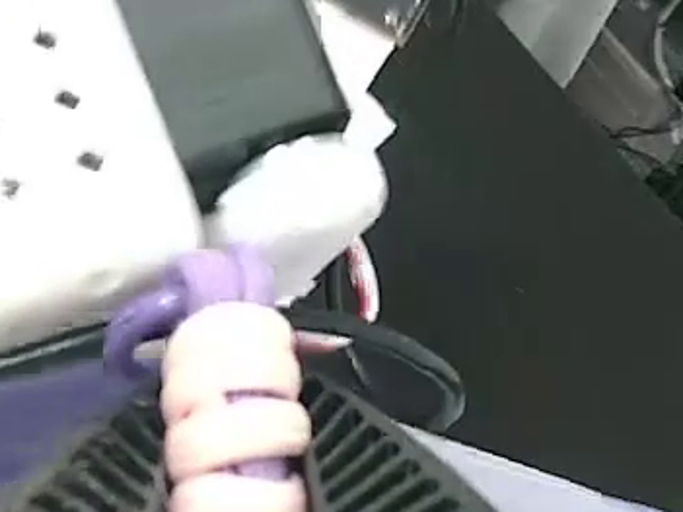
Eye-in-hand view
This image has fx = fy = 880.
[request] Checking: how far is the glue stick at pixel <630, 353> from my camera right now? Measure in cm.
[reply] I don't see a glue stick.
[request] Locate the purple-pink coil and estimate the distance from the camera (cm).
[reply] <230, 458>, 10.1 centimeters
